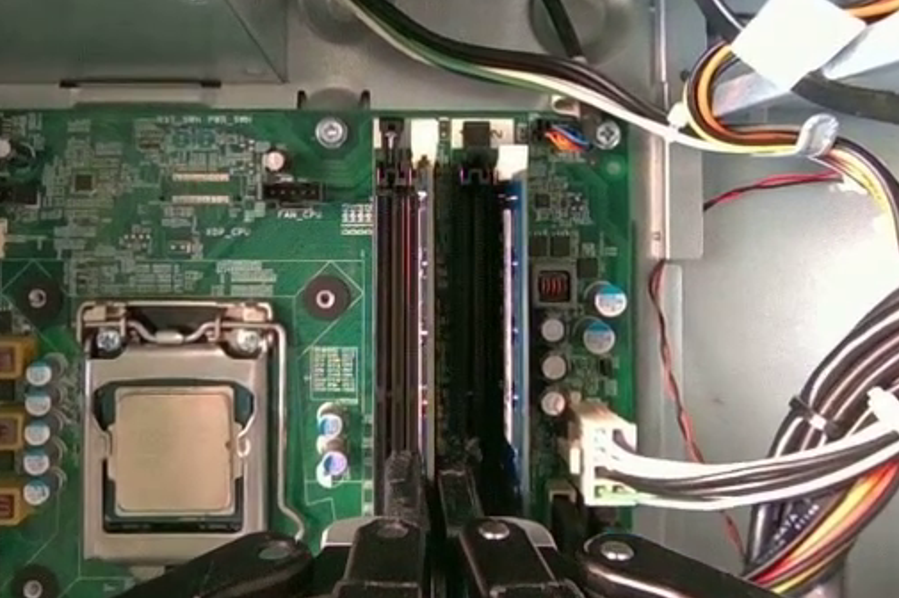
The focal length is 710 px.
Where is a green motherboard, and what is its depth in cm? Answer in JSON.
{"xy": [63, 294], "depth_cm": 18.4}
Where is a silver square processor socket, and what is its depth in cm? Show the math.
Location: (170, 433)
Endpoints: (172, 388), (172, 515)
Size in pixels = 515 - 388 = 127 px
Actual size ≈ 3.2 cm
Distance from the camera = focal length · actual size / size in pixels = 710 · 3.2 / 127 = 17.9 cm
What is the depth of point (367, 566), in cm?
9.3
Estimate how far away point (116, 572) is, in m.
0.181
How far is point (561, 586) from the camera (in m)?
0.089
